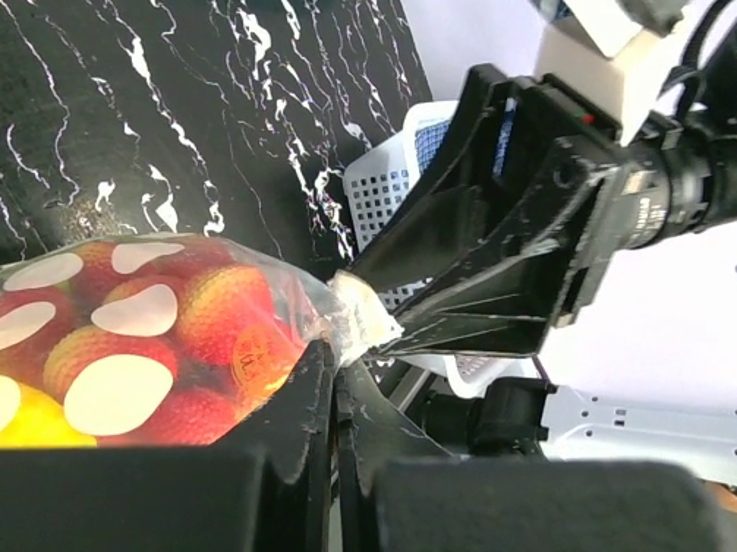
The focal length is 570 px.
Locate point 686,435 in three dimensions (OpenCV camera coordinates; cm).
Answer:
(25.6, 12.9, 46.7)

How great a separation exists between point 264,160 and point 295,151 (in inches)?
1.59

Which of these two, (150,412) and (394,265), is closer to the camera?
(150,412)

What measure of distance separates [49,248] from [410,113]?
293 mm

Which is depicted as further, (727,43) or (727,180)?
(727,180)

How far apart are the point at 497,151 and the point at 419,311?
0.082 meters

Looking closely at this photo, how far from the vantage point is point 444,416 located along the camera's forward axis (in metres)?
0.607

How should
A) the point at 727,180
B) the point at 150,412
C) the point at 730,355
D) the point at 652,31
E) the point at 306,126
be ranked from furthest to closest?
the point at 730,355 → the point at 306,126 → the point at 727,180 → the point at 652,31 → the point at 150,412

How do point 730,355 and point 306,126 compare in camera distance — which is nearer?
point 306,126

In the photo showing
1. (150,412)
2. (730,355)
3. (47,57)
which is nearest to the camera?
(150,412)

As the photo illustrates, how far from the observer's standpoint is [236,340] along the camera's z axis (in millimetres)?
176

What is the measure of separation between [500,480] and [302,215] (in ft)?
1.604

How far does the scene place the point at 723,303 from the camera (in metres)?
0.707

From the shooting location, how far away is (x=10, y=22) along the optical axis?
0.325 meters

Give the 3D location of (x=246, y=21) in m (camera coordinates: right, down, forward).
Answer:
(-0.102, -0.214, 0.474)

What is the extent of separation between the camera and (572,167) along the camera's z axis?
19.8 cm

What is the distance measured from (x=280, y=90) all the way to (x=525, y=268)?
340mm

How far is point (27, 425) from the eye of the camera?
14.7 centimetres

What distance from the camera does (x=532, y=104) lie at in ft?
0.758

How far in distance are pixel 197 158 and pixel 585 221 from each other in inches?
12.10

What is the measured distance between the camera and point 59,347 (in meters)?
0.168

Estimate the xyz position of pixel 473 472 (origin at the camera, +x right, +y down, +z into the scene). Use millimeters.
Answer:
(6, 12, 35)

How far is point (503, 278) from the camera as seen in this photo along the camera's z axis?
0.785ft
